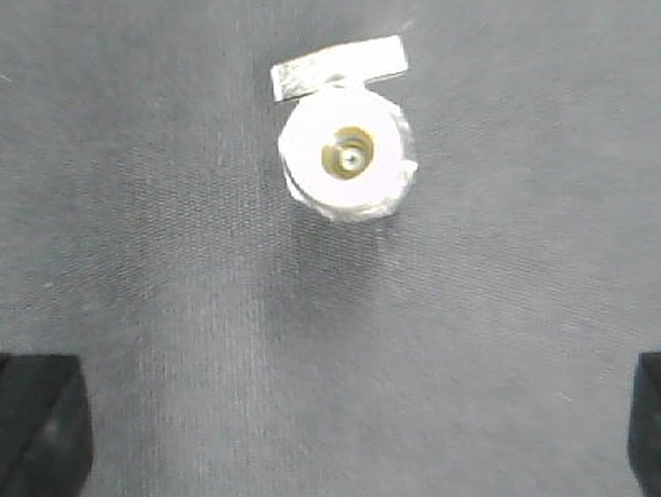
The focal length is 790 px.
### Find the distance between the belt located at (658, 68) and the camera.
A) 14 centimetres B) 29 centimetres
B

### What's the range from the camera to pixel (490, 180)?
A) 109 centimetres B) 57 centimetres C) 29 centimetres D) 15 centimetres
C

### What's the depth of pixel (583, 8) in this frame?
A) 29 centimetres B) 55 centimetres
A

### depth check: pixel (79, 372) vs pixel (520, 209), which is farther
A) pixel (520, 209) B) pixel (79, 372)
A

